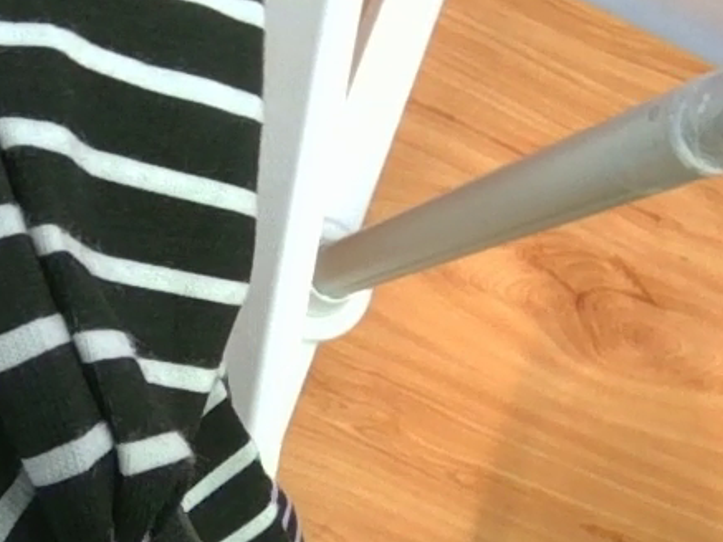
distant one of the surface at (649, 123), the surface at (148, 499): surface at (649, 123)
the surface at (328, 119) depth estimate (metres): 0.349
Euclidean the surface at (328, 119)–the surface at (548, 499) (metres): 0.280
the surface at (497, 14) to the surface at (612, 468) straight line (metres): 0.239
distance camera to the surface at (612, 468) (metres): 0.573
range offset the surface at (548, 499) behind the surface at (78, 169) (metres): 0.450
